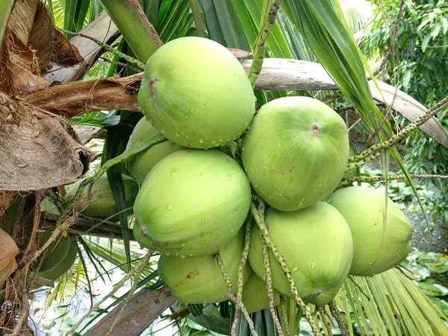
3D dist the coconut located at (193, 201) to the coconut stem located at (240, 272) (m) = 0.155
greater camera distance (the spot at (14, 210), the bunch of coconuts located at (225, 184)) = spot at (14, 210)
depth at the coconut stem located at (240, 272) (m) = 1.190
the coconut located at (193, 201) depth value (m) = 1.151
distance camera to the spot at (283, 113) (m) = 1.189
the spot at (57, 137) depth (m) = 1.156
